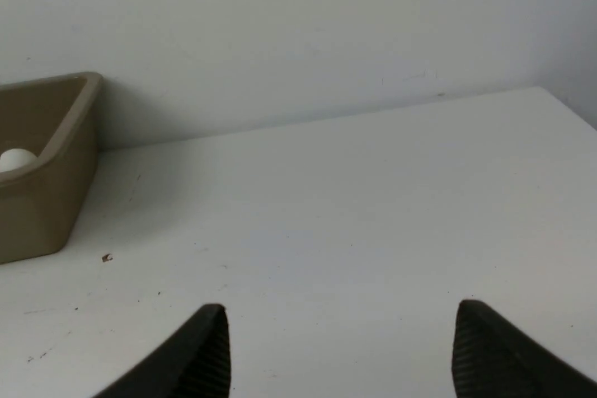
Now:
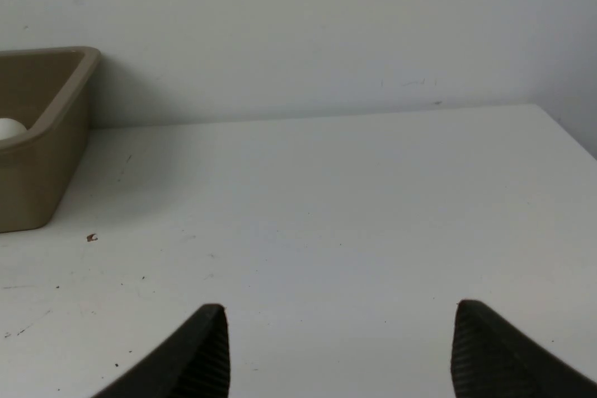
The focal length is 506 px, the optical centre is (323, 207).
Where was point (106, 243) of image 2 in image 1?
[121, 262]
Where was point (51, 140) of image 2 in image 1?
[59, 165]
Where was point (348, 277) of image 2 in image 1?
[360, 276]
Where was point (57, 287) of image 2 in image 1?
[76, 309]
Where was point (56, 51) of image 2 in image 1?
[59, 79]
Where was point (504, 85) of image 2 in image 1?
[506, 71]
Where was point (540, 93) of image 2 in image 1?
[543, 76]
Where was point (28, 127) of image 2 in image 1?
[37, 155]
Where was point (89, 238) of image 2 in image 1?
[104, 258]
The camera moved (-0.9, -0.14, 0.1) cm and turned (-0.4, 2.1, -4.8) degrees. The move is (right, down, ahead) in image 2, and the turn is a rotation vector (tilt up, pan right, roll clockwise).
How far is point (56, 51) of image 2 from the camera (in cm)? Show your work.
In image 1: (59, 79)
Lens distortion: small
With the camera's turn undone = (59, 79) rotated by (0.4, -2.1, 4.8) degrees = (47, 50)
Parallax in x = 47 - 56 = -9 px, too small to triangulate
Estimated depth ~ 50.6 cm
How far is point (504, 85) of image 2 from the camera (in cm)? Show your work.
In image 1: (506, 71)
Lens distortion: small
With the camera's turn undone = (506, 71) rotated by (0.4, -2.1, 4.8) degrees = (496, 84)
Parallax in x = 496 - 504 = -8 px, too small to triangulate
Estimated depth ~ 58.9 cm
